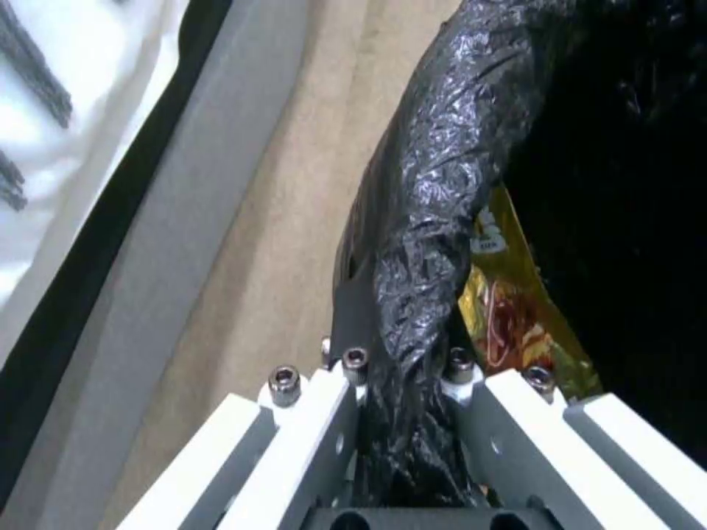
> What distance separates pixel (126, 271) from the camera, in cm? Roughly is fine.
About 42 cm from the camera.
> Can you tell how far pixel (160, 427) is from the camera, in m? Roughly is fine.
Its depth is about 0.50 m.
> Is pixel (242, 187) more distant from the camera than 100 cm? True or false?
false
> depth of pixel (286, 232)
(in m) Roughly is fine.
Approximately 0.61 m.
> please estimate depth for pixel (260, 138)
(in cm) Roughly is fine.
Looks like 66 cm.
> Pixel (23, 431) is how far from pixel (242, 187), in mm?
405 mm or so.
